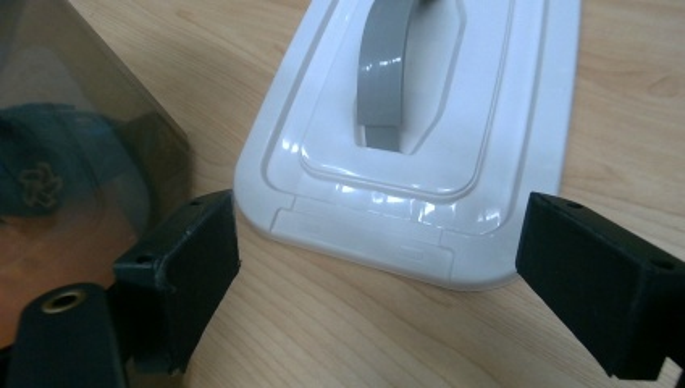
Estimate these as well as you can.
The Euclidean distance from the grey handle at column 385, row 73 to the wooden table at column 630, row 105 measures 127 mm.
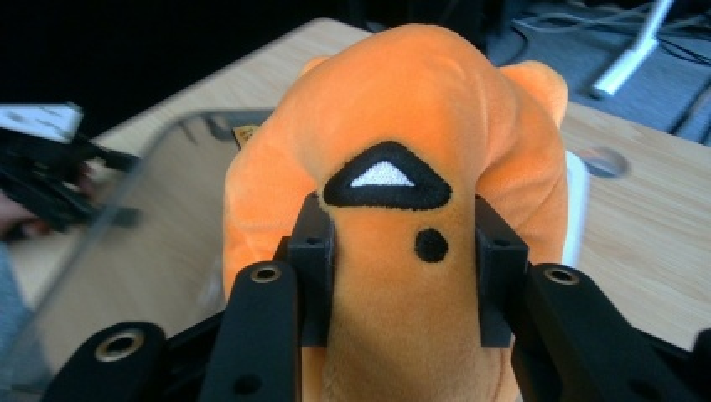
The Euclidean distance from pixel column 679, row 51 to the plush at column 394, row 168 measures 1976 mm.
